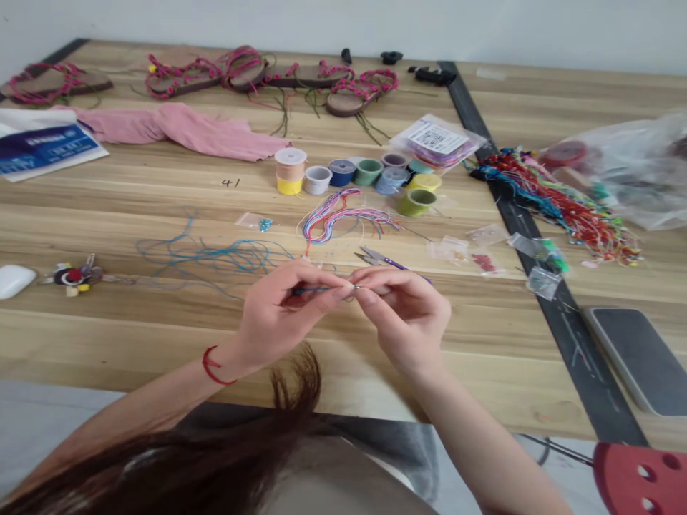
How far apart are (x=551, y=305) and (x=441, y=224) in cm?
21.1

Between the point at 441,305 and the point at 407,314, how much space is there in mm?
32

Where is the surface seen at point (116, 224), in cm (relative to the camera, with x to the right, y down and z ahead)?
(-37.2, -7.3, 29.0)

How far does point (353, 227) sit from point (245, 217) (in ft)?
0.606

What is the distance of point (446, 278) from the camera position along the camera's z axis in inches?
14.94

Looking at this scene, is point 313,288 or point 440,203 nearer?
point 313,288

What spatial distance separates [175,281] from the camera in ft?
0.905

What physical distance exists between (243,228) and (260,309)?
0.781 ft

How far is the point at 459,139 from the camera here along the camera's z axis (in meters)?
0.377

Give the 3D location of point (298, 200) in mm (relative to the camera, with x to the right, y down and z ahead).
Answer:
(-83, -136, 397)

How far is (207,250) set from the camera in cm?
30.9

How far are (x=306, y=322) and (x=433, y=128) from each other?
414 millimetres

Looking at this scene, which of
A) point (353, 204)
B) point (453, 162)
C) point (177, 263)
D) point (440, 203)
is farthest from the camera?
point (440, 203)

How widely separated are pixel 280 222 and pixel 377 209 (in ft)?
0.575

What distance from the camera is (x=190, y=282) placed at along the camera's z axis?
28.1cm

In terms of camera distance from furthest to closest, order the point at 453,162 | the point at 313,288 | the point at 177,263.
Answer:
1. the point at 453,162
2. the point at 177,263
3. the point at 313,288

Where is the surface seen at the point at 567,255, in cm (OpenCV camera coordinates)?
(34.9, -0.4, 46.4)

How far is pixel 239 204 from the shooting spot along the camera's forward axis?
14.49 inches

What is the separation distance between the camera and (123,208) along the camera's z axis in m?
0.308

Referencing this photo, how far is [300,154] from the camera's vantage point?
337 mm

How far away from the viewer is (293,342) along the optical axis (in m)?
0.165

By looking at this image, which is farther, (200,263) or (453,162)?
(453,162)
